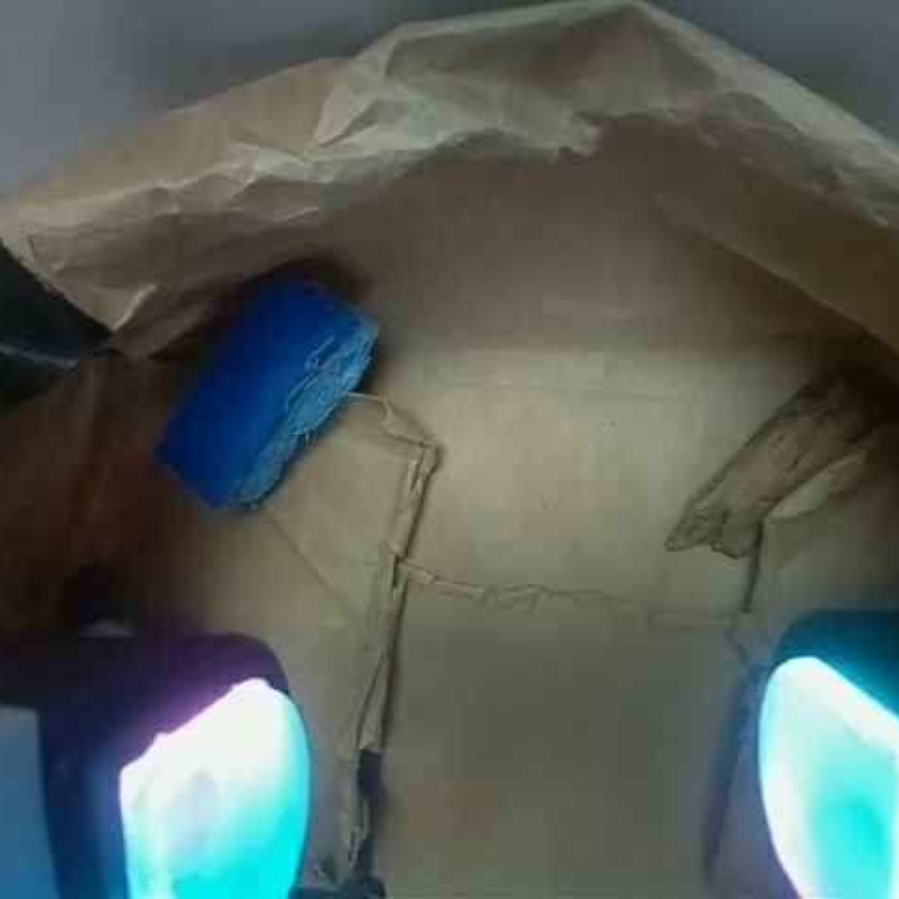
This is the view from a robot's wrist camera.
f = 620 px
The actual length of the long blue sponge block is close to 7.2 centimeters.
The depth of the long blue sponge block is 17.3 centimeters.
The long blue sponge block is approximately 3.7 centimeters in width.
